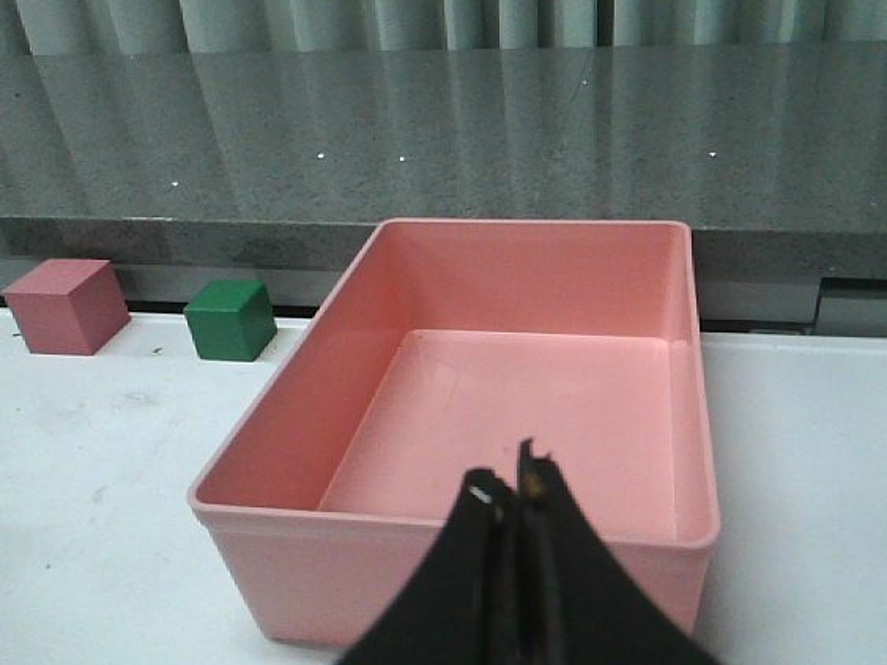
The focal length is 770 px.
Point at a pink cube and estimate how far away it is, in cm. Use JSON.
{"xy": [68, 306], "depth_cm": 63.8}
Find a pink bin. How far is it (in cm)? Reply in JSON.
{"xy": [467, 338], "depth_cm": 64.4}
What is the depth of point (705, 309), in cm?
64.0
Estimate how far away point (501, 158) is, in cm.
75.8
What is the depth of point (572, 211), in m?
0.64
